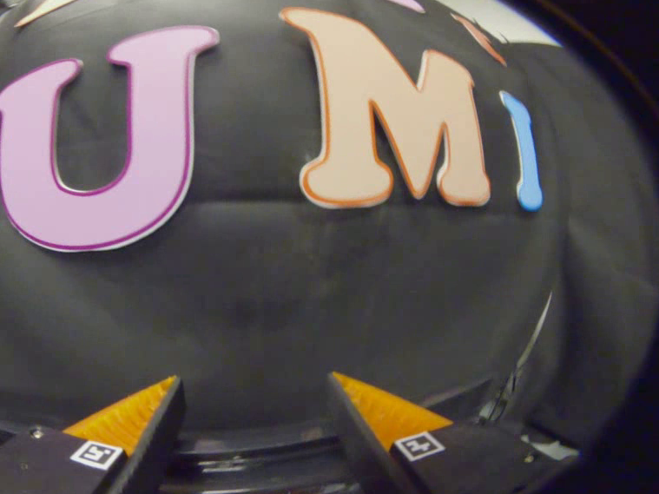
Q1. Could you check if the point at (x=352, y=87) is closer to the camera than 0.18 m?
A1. no

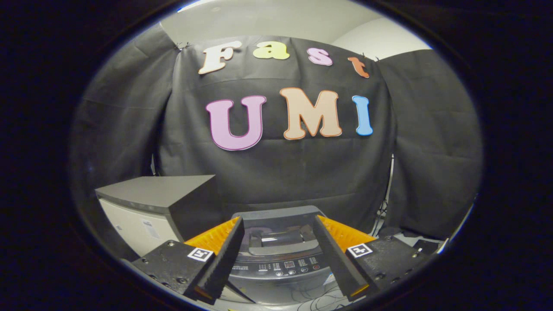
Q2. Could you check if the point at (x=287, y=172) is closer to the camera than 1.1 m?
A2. yes

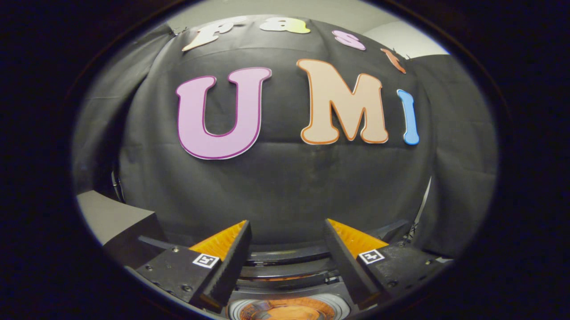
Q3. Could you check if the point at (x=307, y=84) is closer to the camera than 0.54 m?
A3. yes

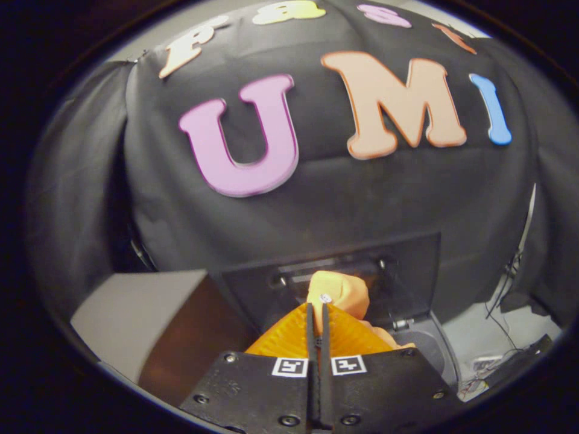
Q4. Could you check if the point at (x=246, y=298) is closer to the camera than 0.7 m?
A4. yes

